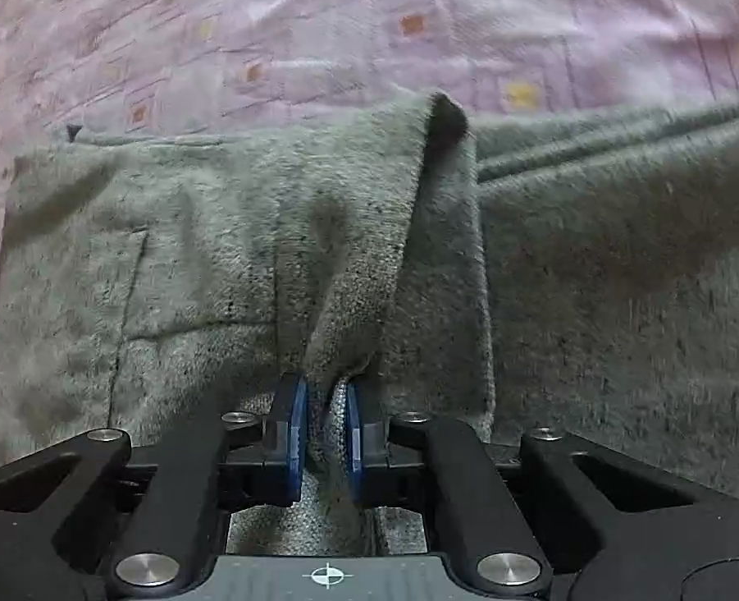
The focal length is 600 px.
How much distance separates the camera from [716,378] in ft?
0.43

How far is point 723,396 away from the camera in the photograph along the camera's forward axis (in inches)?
5.05

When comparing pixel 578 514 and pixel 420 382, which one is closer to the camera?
pixel 578 514

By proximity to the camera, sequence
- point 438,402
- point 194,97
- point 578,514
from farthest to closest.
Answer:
1. point 194,97
2. point 438,402
3. point 578,514

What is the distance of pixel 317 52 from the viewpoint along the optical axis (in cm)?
24.9

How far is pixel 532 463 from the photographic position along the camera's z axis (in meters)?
0.09

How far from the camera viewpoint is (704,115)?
5.66 inches

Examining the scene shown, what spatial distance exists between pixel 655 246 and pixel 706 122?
3.9 centimetres

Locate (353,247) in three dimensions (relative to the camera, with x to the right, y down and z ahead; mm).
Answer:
(-4, -13, 153)

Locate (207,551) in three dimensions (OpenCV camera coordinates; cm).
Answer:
(-1.8, 2.8, 6.3)

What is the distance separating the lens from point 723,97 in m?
0.16

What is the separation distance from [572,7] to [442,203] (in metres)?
0.10

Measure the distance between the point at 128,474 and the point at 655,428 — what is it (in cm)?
11.7

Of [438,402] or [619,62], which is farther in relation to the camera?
[619,62]

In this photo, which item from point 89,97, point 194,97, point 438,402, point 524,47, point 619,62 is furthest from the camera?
point 89,97

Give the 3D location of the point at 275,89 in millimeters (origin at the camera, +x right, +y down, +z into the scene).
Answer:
(-41, -92, 256)

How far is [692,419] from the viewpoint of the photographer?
13.1 cm

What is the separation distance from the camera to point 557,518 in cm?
7.6

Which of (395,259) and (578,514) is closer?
(578,514)

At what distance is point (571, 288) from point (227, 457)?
0.333 ft

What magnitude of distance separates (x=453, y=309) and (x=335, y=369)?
32 millimetres

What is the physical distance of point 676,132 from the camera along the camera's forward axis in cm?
14.8

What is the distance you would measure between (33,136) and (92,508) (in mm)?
392
